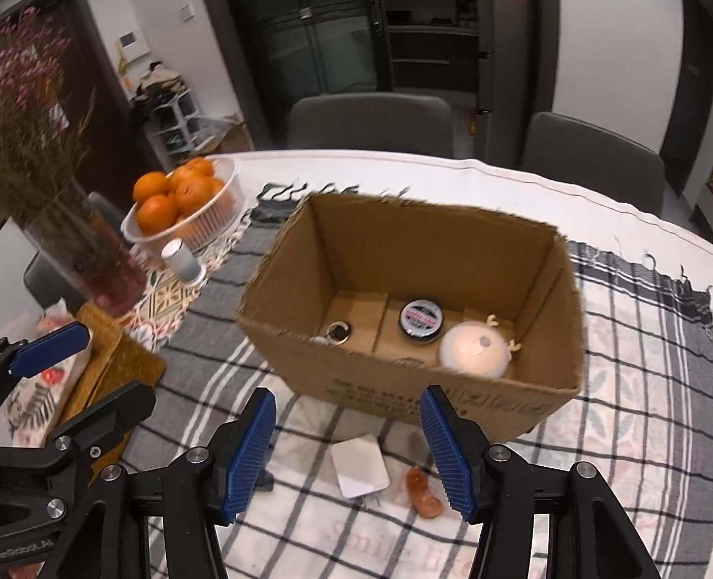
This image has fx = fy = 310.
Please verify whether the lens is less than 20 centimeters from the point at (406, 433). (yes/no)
No
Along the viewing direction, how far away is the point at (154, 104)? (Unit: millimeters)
1249 millimeters
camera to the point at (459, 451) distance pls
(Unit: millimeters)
72 millimeters
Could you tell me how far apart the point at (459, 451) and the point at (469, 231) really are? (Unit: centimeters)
22.2 centimeters
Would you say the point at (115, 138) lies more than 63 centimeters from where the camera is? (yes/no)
Yes
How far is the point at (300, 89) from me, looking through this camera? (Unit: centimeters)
142.9 centimeters
